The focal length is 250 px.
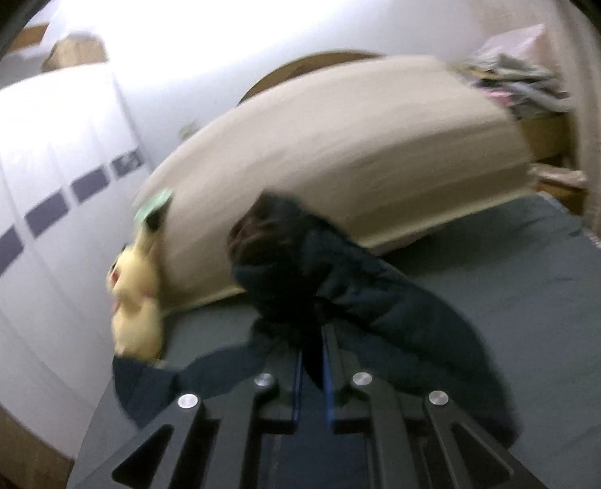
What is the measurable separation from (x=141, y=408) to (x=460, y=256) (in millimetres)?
811

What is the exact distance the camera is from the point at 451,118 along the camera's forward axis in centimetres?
42.5

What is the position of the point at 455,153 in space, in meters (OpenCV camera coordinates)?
(0.311, -0.192, 0.402)

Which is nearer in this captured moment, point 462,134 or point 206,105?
point 462,134

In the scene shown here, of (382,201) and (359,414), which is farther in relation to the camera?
(382,201)

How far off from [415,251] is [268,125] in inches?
20.32

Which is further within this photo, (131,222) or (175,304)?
(131,222)

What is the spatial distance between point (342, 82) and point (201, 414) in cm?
76.4

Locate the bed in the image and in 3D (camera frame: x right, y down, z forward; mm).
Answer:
[345,143], at (95, -219, 493)

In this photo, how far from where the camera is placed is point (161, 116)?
1.526 meters

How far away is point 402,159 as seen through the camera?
43.8 cm

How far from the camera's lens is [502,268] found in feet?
1.376

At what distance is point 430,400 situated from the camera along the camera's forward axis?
6.2cm

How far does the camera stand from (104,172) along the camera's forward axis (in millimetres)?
1269

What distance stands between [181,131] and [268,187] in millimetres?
1541

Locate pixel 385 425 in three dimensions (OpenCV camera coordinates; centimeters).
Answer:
(2.4, 5.1, 5.3)

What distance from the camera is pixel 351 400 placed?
0.229 ft

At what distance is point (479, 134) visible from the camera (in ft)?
1.257
